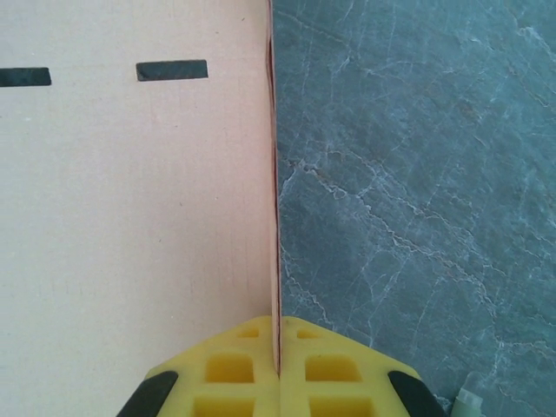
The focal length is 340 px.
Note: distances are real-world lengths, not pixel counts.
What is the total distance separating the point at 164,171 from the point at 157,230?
0.070 ft

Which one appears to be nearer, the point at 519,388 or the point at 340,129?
the point at 340,129

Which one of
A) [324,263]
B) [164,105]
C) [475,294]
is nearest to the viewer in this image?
[164,105]

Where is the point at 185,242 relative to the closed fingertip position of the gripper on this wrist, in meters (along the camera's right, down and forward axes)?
(-0.035, -0.022, 0.029)

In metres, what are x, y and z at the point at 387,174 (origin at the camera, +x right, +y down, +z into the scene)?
(0.052, -0.015, 0.167)

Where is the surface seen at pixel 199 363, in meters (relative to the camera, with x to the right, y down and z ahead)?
(-0.016, 0.031, 0.067)

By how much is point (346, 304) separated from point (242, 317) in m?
0.055

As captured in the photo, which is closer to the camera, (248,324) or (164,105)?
(248,324)

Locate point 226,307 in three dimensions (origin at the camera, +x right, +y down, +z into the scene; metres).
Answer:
(-0.020, 0.037, 0.123)

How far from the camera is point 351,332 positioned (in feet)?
0.514

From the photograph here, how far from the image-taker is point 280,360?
0.222 ft

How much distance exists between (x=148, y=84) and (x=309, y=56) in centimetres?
7.6

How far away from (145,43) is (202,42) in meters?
0.021

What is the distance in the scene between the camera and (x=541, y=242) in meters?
0.193

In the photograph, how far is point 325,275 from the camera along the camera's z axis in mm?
154

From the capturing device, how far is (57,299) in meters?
0.113

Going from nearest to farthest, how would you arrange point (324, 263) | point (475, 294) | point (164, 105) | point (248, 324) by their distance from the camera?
point (248, 324) → point (164, 105) → point (324, 263) → point (475, 294)

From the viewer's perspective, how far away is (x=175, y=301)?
0.121 metres

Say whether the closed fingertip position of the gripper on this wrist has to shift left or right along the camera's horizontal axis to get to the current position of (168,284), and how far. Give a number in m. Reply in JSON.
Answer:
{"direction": "left", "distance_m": 0.041}

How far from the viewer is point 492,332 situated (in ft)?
0.588

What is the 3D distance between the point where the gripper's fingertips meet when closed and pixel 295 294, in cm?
5.7

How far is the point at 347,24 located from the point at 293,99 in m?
0.049

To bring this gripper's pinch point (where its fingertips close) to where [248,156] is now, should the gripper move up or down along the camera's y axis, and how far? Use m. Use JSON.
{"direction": "up", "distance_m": 0.054}

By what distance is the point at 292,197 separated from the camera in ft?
0.499

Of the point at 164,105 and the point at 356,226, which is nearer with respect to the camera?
the point at 164,105

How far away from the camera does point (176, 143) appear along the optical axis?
12.3 centimetres

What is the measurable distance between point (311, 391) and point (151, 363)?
0.081m
